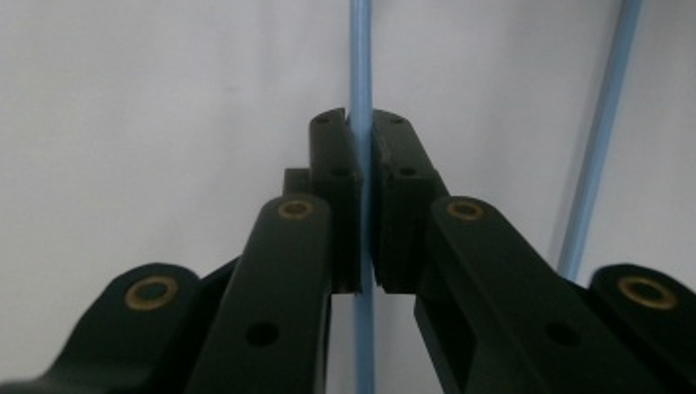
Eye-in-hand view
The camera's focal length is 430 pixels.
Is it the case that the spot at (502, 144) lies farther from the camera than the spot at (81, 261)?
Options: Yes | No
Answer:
Yes
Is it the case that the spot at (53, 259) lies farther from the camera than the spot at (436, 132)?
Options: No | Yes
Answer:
No
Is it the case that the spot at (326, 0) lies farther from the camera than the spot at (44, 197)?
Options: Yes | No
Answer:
Yes
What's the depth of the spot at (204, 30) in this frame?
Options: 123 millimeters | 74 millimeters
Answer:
123 millimeters
